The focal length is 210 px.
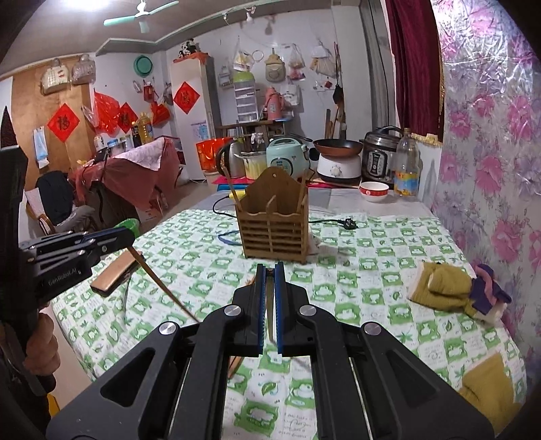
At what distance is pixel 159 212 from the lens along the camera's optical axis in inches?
78.16

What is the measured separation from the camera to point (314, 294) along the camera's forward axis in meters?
0.35

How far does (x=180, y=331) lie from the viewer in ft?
0.20

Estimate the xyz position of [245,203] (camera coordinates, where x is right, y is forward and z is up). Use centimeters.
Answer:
(-5.6, 45.7, 2.9)

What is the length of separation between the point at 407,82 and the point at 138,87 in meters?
3.17

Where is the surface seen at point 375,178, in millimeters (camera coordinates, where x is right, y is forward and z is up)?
(490, 883, 178)

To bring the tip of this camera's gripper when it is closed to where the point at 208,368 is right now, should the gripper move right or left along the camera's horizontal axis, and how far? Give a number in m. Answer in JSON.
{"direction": "left", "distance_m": 0.019}

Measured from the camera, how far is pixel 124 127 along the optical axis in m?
2.09

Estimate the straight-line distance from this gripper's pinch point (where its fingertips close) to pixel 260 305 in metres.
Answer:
0.04

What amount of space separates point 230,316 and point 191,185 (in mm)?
2922

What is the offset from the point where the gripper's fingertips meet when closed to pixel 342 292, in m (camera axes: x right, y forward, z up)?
(0.126, 0.211, -0.100)

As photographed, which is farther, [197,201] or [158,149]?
[197,201]

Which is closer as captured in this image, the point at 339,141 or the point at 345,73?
the point at 339,141

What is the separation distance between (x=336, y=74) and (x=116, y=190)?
2508mm

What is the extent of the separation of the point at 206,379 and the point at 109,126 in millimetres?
2841

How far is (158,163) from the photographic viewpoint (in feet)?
5.72

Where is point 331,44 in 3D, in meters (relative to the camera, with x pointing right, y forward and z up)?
(0.698, 1.708, 1.964)

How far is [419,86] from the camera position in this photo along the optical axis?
25.16 inches

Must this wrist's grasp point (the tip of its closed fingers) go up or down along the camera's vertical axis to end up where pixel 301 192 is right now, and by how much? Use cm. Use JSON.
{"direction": "up", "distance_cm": 8.2}

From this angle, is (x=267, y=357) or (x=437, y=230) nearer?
(x=267, y=357)

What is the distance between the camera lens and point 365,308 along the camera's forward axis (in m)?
0.30

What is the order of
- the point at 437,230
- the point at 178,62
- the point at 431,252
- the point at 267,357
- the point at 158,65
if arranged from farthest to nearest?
1. the point at 158,65
2. the point at 178,62
3. the point at 437,230
4. the point at 431,252
5. the point at 267,357

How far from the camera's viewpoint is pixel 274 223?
0.43m

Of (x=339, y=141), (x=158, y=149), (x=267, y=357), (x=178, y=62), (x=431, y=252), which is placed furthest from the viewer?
(x=178, y=62)

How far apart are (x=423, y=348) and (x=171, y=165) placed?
2.31m

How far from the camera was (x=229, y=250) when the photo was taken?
1.679 ft

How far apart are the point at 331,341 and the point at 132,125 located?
7.159 feet
